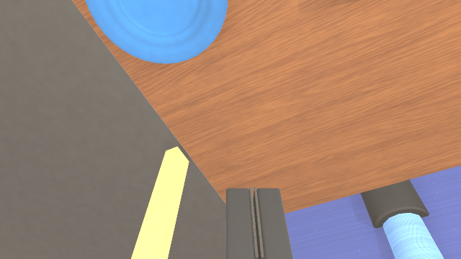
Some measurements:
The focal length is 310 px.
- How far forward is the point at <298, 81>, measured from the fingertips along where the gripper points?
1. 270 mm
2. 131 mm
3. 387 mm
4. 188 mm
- 1
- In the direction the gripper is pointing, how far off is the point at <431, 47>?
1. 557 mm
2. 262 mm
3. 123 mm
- 2
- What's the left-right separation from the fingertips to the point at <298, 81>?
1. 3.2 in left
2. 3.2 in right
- 2
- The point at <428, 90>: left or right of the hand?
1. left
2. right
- 2
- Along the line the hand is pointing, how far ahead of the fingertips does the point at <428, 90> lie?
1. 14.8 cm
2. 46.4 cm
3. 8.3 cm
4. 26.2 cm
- 4
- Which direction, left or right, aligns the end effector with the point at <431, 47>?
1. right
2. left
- 1
